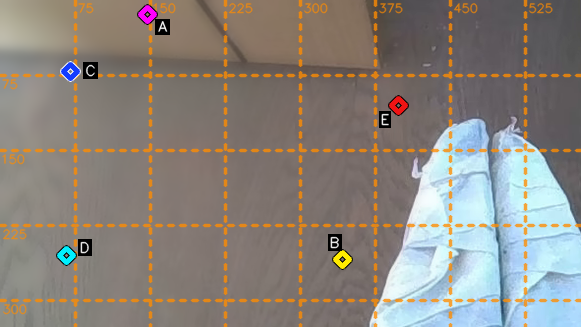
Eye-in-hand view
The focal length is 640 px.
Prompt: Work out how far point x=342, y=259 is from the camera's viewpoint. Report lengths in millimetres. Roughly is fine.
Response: 681 mm

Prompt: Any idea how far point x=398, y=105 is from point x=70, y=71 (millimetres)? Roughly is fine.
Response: 379 mm

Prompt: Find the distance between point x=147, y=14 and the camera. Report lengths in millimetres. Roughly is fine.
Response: 657 mm

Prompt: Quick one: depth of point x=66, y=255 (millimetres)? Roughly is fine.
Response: 744 mm

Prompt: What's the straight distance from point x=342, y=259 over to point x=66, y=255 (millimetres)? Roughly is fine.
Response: 298 mm

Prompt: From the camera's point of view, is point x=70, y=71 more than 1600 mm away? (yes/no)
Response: no

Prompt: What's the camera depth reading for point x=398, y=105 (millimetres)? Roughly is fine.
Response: 715 mm

